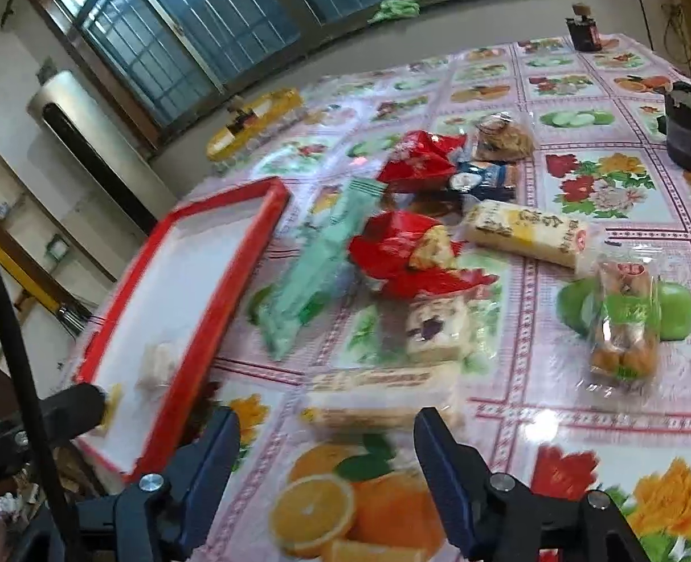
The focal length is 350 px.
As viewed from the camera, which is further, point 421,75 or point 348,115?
point 421,75

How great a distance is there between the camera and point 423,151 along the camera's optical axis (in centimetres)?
24.9

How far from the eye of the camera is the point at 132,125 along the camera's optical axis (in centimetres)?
175.6

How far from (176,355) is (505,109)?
0.423 meters

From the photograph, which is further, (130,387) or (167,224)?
(167,224)

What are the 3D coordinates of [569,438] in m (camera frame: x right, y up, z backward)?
(0.095, -0.062, -0.113)

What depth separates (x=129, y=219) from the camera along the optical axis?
1841 mm

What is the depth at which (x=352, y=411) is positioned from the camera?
156 mm

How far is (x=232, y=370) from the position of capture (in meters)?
0.242

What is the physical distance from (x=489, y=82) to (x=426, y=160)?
1.007ft

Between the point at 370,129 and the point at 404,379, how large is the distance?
39.3cm

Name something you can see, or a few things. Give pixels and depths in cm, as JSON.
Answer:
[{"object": "long green packet", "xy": [314, 273], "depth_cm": 22.2}, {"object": "yellow bar", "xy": [525, 233], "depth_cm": 18.5}, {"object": "wrapped wafer bar", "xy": [377, 393], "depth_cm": 15.6}]

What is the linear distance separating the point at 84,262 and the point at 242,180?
1903 mm

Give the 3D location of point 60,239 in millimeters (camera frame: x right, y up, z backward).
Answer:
(-1652, 301, -1545)

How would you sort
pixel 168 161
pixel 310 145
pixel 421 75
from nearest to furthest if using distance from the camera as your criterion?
pixel 310 145 < pixel 421 75 < pixel 168 161

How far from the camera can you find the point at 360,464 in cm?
14.9

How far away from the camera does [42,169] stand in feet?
4.876

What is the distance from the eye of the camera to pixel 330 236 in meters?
0.228
